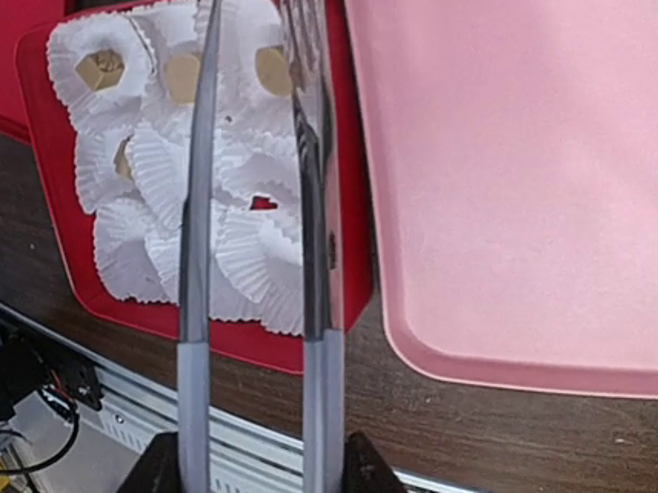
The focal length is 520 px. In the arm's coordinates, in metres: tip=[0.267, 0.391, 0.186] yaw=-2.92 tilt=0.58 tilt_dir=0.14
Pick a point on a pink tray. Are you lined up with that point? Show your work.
Pink tray: at (545, 45)
Going straight down, the gripper lands at: (465, 178)
Gap right in the image: about 0.029 m
Gap up in the image: about 0.064 m
Image right, in the arm's axes = (cos(yaw), sin(yaw)) = (cos(-2.92), sin(-2.92)) = (-0.976, -0.220)
Image up, in the arm's axes = (-sin(yaw), cos(yaw)) = (0.220, -0.976)
Move = gap right * image right + gap up * image up = 0.029 * (-0.976, -0.220) + 0.064 * (0.220, -0.976) = (-0.014, -0.069) m
New position = tip + move = (0.267, 0.391) + (-0.014, -0.069) = (0.253, 0.322) m
Distance to move = sqrt((-0.014)^2 + (-0.069)^2) = 0.070 m
Lined up (within 0.02 m)? 0.070 >= 0.02, so no
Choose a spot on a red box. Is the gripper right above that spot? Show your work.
Red box: at (248, 341)
Going straight down, the gripper lands at: (465, 178)
Gap right in the image: about -0.092 m
Gap up in the image: about -0.098 m
Image right, in the arm's axes = (cos(yaw), sin(yaw)) = (cos(-2.92), sin(-2.92)) = (-0.976, -0.220)
Image up, in the arm's axes = (-sin(yaw), cos(yaw)) = (0.220, -0.976)
Move = gap right * image right + gap up * image up = -0.092 * (-0.976, -0.220) + (-0.098) * (0.220, -0.976) = (0.068, 0.116) m
New position = tip + move = (0.267, 0.391) + (0.068, 0.116) = (0.335, 0.507) m
Distance to move = sqrt(0.068^2 + 0.116^2) = 0.134 m
Lined up (within 0.02 m)? 0.134 >= 0.02, so no
